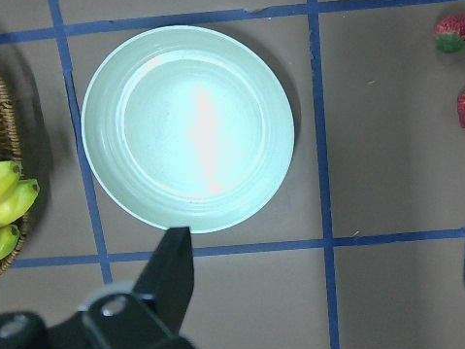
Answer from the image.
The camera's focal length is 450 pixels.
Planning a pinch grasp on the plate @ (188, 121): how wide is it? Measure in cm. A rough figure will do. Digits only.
20

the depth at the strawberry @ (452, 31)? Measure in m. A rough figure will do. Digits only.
0.39

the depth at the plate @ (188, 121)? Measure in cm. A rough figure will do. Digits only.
44

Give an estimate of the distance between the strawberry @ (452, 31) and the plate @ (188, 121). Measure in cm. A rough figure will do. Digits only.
25

